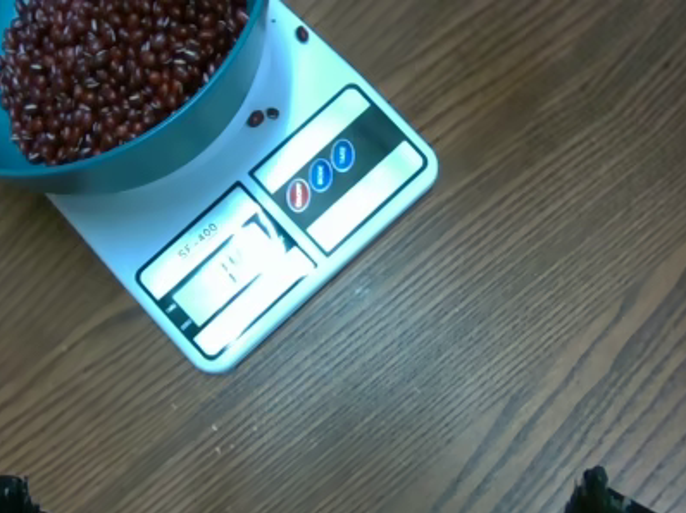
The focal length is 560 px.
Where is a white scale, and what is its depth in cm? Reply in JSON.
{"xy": [226, 240], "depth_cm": 26.5}
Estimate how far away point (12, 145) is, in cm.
25.4
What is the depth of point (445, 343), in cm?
26.6
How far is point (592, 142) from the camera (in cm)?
27.7
